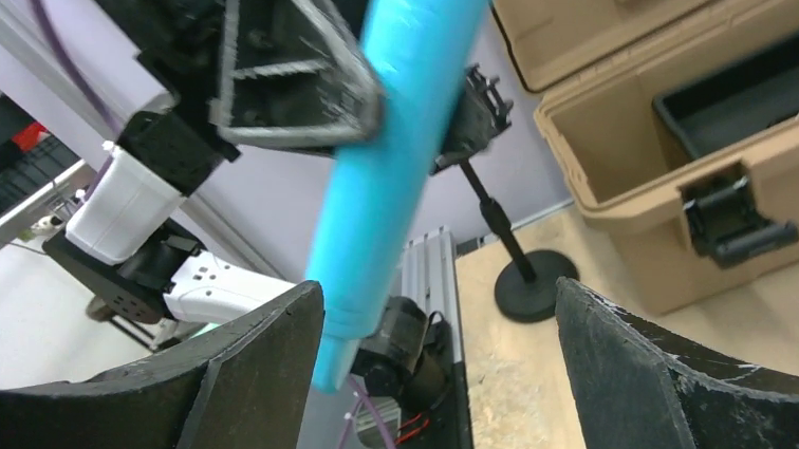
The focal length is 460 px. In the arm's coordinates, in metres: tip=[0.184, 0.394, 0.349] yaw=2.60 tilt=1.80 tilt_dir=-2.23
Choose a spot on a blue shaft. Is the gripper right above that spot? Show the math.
Blue shaft: pixel (427, 5)
Going straight down, the gripper lands: below the picture
Gap right in the picture ≈ 0.040 m
Gap up in the picture ≈ 0.033 m
Picture right, in the arm's axes = (cos(yaw), sin(yaw)) = (cos(2.60), sin(2.60)) = (-0.857, 0.516)
Picture up, in the arm's axes = (-sin(yaw), cos(yaw)) = (-0.516, -0.857)
Move = gap right × picture right + gap up × picture up = 0.040 × (-0.857, 0.516) + 0.033 × (-0.516, -0.857) = (-0.051, -0.008) m
New position = tip + move = (0.184, 0.394) + (-0.051, -0.008) = (0.133, 0.386) m
Distance to move = √((-0.051)² + (-0.008)²) = 0.052 m
Lined up (within 0.02 m)? 0.052 ≥ 0.02, so no
